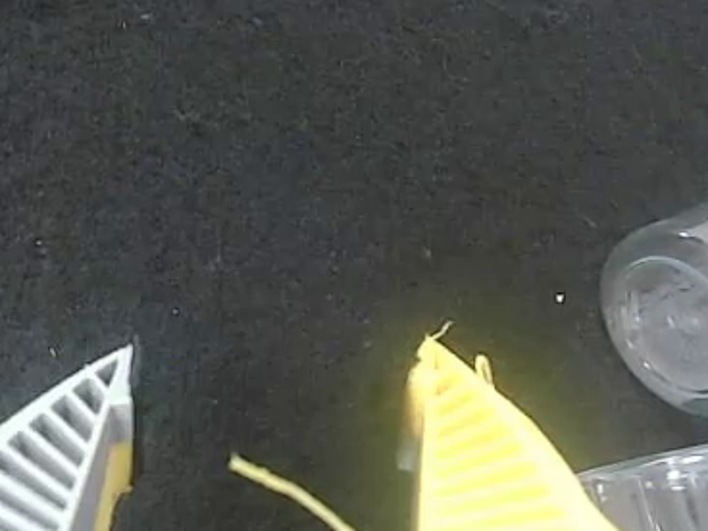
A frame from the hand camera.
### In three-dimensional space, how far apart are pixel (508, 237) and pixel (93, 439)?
About 12.8 centimeters

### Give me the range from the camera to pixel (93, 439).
About 11.0 centimeters

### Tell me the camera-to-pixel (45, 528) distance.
About 9.5 centimeters

